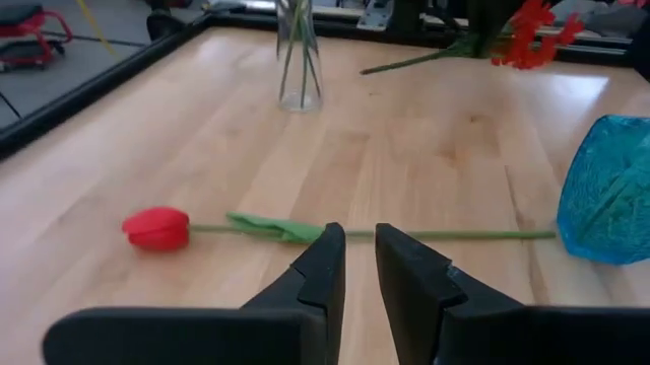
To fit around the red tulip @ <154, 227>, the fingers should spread 3.1cm.
